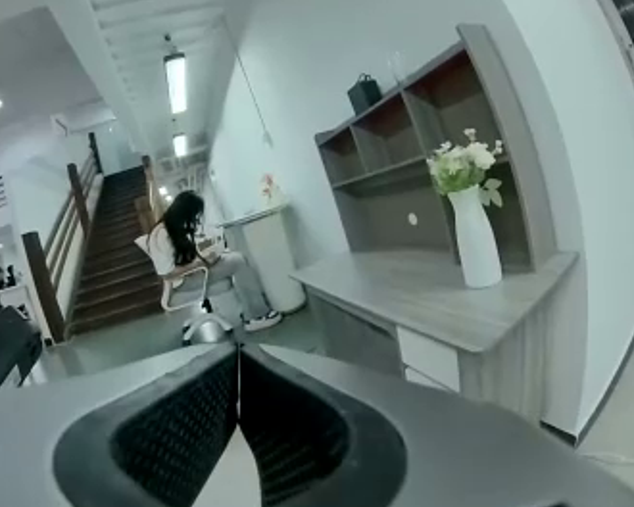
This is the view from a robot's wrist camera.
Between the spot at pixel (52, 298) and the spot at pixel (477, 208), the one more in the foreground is the spot at pixel (477, 208).
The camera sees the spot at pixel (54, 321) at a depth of 2.3 meters.
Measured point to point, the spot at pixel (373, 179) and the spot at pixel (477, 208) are 0.7 meters apart.
